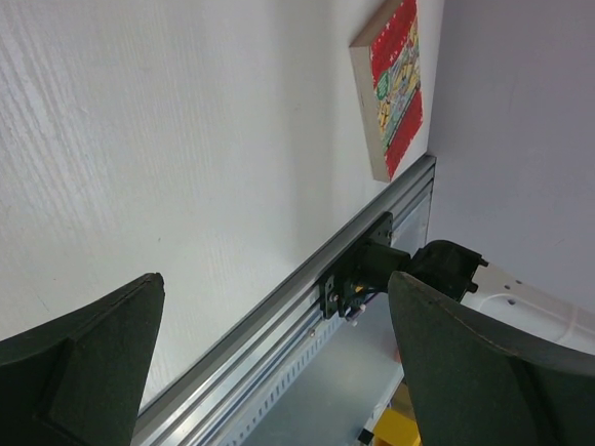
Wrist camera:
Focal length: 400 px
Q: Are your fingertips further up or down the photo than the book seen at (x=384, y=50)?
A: down
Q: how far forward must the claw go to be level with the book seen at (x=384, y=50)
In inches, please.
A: 13.5
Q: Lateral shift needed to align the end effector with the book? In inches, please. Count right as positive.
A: 4.6
